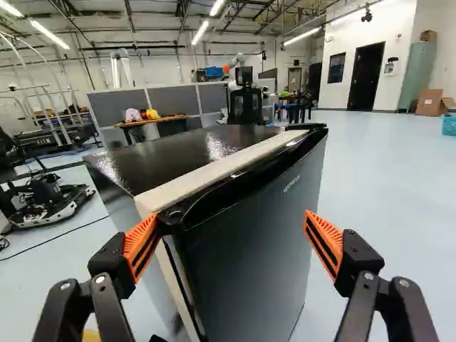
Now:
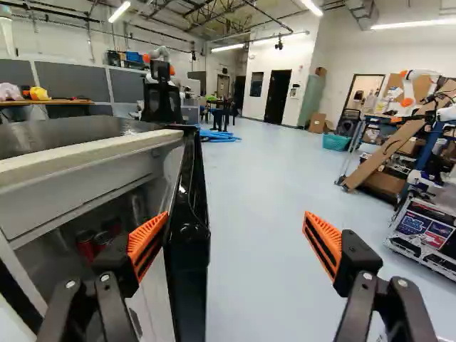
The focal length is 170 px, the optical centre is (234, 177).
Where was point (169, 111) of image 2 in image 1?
[252, 113]
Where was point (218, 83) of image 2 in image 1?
[289, 77]
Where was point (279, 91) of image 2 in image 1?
[368, 71]
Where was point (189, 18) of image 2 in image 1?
[259, 19]
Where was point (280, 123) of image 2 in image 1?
[371, 109]
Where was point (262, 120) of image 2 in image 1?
[345, 108]
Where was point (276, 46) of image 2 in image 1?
[363, 19]
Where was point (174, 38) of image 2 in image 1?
[246, 43]
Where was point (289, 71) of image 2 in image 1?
[381, 44]
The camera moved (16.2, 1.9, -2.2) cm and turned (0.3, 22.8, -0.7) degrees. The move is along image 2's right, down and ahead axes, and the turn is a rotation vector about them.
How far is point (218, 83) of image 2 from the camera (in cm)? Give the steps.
In image 1: (289, 77)
Lens distortion: small
With the camera's turn undone = (289, 77) rotated by (-0.3, -22.8, 0.7) degrees = (221, 83)
Shift in x = 221 − 218 = 3 px, too small to triangulate
Depth by eye ≈ 786.8 cm
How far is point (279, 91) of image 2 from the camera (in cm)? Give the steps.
In image 1: (368, 71)
Lens distortion: small
With the camera's turn undone = (368, 71) rotated by (-0.3, -22.8, 0.7) degrees = (282, 93)
Shift in x = 282 − 279 = 3 px, too small to triangulate
Depth by eye ≈ 661.1 cm
